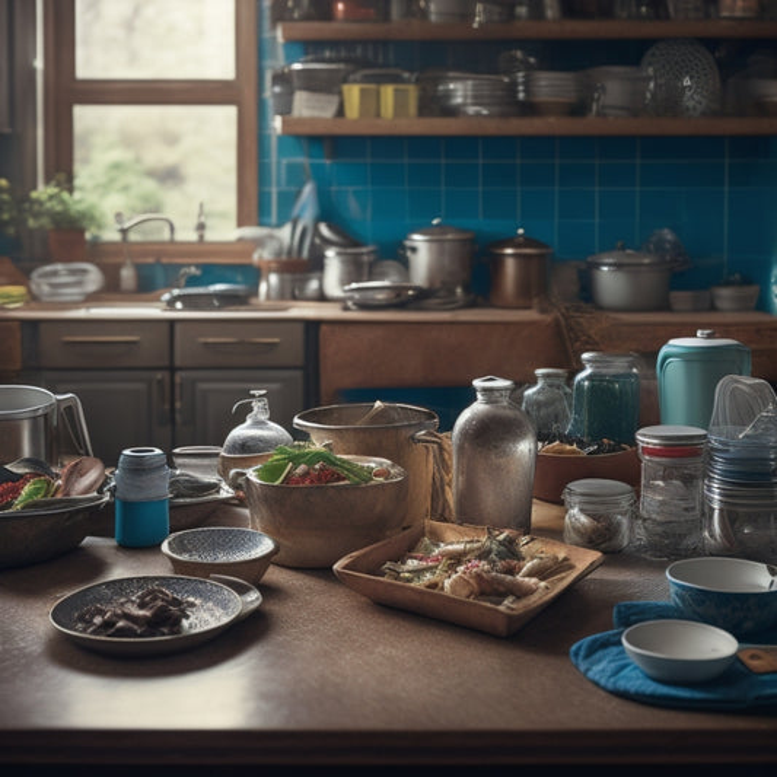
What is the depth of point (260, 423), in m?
2.23
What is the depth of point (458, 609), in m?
1.60
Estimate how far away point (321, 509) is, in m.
1.79
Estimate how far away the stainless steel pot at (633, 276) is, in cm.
468.0
